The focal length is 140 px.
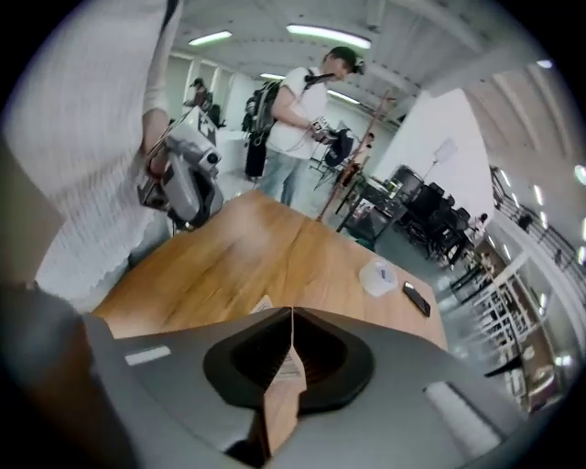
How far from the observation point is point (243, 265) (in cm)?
31.0

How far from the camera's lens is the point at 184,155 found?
5.42 inches

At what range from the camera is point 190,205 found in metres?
0.117

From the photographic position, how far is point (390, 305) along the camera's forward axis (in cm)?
36.0

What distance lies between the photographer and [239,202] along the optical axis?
0.471 metres

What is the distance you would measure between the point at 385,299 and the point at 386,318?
0.222 ft

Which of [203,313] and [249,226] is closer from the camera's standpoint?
[203,313]

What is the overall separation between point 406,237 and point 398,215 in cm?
146.7

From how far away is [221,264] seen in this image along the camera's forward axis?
29.2cm

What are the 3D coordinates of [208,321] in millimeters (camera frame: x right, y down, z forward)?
(-152, 149, 202)

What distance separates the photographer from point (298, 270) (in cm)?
35.2

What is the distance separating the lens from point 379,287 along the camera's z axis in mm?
353

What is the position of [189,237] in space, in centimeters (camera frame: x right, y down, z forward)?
(-26.5, -0.2, 30.6)

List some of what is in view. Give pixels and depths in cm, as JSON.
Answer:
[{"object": "card holder", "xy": [265, 303], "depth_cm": 14.2}]

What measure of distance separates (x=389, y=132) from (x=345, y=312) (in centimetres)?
519.3

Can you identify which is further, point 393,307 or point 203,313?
point 393,307

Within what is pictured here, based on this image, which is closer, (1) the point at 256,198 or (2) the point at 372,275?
(2) the point at 372,275

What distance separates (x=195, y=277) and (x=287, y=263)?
0.218m
